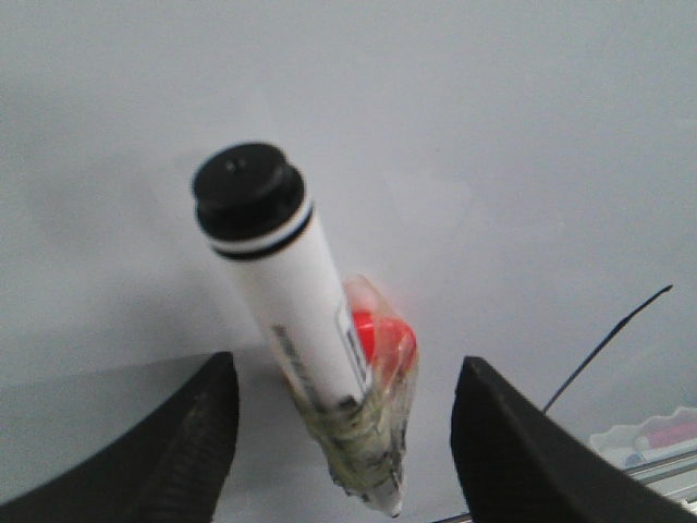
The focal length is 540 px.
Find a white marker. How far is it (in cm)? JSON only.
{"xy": [257, 217], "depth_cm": 6.7}
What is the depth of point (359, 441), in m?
0.110
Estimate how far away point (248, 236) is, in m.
0.068
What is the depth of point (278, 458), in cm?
16.0
